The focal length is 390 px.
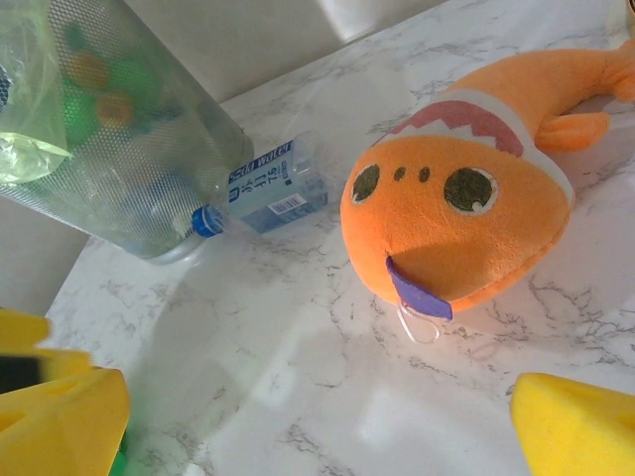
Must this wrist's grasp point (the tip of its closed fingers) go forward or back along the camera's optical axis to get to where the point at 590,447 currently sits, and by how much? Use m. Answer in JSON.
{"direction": "back", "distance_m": 0.025}

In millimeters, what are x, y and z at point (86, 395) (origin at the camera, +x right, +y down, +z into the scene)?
(-47, 31, 79)

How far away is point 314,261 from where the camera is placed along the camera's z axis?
0.332m

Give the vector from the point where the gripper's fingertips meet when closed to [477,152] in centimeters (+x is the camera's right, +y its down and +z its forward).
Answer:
(7.5, -7.8, 9.1)

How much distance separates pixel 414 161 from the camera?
0.193m

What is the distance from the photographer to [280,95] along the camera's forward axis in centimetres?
52.8

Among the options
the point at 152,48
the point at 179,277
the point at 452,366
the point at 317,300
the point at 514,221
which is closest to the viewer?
the point at 514,221

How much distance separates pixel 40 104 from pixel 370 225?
270 millimetres

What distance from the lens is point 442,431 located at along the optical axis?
210mm

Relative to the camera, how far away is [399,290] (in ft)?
0.611

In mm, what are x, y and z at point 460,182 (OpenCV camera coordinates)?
(66, -27, 178)

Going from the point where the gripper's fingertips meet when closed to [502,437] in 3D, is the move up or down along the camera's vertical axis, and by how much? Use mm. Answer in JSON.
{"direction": "down", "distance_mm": 62}

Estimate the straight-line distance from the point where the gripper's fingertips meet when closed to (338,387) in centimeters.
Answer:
17.8

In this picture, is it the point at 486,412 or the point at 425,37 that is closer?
the point at 486,412

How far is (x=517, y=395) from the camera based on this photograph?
9.2 centimetres

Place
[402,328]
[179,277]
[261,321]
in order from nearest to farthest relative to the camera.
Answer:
[402,328] → [261,321] → [179,277]

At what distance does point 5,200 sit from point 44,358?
607 mm

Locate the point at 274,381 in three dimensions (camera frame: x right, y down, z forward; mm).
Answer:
(-32, 105, 292)

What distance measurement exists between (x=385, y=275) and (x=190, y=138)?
0.294 metres

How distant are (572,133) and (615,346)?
118 millimetres

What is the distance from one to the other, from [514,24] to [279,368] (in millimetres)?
351

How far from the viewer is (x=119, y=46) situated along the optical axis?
0.341 meters

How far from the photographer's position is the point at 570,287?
0.688ft

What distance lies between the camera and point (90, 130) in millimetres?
324

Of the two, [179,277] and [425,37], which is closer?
[425,37]

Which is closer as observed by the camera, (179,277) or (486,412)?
(486,412)

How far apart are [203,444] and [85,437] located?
0.253 m
